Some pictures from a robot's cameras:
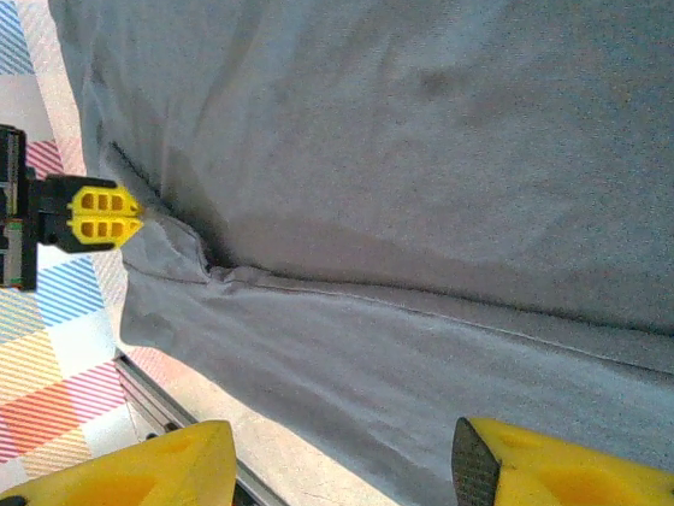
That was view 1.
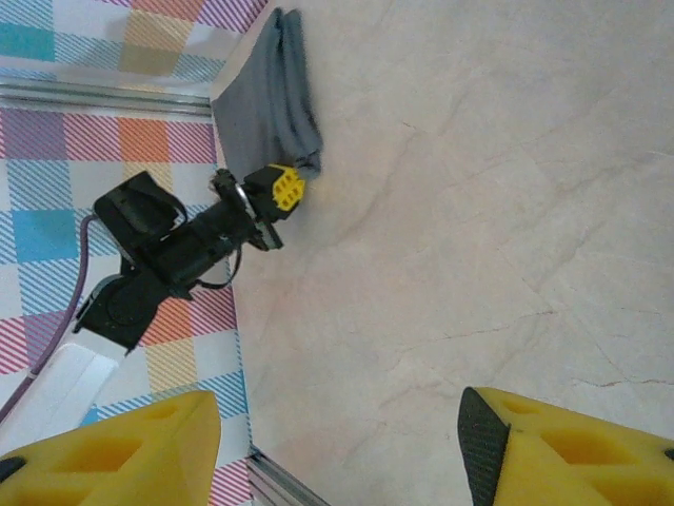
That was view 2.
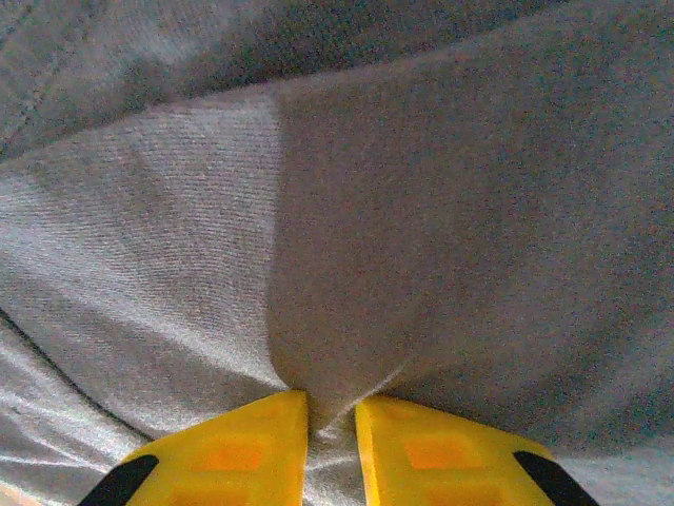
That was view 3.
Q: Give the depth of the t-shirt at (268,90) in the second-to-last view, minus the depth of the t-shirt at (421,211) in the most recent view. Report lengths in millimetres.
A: 484
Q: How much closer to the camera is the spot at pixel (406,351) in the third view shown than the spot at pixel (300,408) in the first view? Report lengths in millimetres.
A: 250
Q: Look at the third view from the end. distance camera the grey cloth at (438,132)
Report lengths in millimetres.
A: 180
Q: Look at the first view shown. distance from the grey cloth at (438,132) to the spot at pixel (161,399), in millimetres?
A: 560
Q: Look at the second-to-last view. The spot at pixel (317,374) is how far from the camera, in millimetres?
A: 553
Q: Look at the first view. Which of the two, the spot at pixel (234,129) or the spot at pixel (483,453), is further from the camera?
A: spot at pixel (234,129)
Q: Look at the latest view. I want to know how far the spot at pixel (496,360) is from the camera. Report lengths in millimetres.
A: 76
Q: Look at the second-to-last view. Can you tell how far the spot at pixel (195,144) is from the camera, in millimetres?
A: 854
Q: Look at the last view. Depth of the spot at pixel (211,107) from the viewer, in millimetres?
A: 62
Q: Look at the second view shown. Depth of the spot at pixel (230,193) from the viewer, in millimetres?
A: 451
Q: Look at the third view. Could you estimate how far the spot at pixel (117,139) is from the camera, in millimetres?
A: 69
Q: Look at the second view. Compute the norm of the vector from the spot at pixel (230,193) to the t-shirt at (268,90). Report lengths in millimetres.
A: 182
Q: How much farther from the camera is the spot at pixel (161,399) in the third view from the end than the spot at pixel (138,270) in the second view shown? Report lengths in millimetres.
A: 196
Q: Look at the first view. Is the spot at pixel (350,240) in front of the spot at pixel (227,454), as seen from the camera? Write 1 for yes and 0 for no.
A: 0
